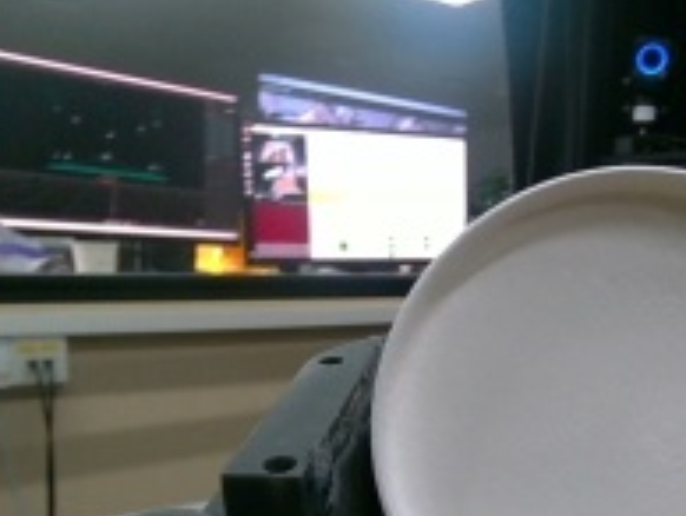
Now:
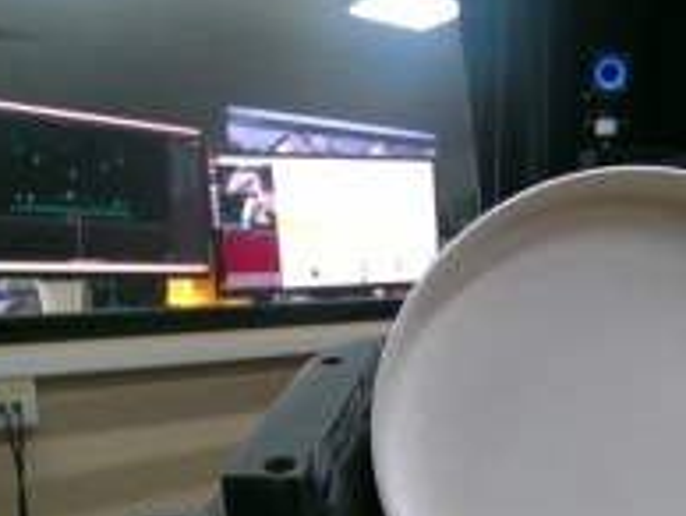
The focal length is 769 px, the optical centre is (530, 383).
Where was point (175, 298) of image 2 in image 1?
[204, 264]
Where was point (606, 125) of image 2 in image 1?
[644, 111]
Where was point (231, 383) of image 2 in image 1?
[257, 351]
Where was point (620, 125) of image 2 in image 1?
[659, 112]
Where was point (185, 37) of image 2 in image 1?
[221, 2]
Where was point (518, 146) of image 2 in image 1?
[553, 128]
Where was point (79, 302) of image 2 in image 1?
[112, 263]
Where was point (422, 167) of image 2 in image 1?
[455, 145]
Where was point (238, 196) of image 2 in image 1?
[270, 165]
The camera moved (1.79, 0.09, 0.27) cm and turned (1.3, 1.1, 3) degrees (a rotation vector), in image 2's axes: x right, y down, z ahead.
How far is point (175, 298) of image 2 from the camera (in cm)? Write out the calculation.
Match in image 1: (204, 264)
Lens distortion: small
With the camera's turn undone = (204, 264) rotated by (-1.3, -1.1, -3) degrees = (182, 299)
Parallax in x = 182 - 175 = 7 px, too small to triangulate
Estimated depth ~ 189.5 cm
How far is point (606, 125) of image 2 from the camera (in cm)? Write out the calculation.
Match in image 1: (644, 111)
Lens distortion: small
With the camera's turn undone = (644, 111) rotated by (-1.3, -1.1, -3) degrees = (614, 126)
Parallax in x = 614 - 606 = 8 px, too small to triangulate
Estimated depth ~ 145.7 cm
